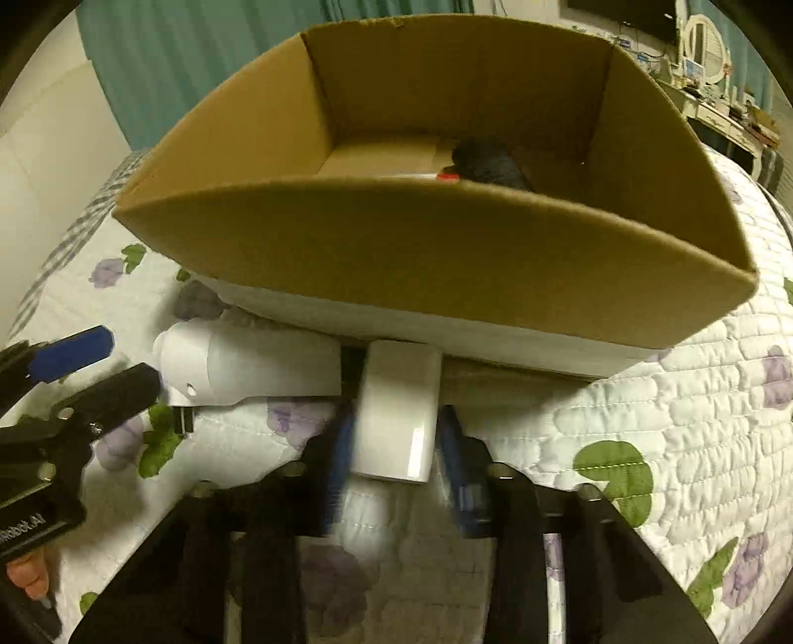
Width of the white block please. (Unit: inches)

1

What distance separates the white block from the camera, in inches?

4

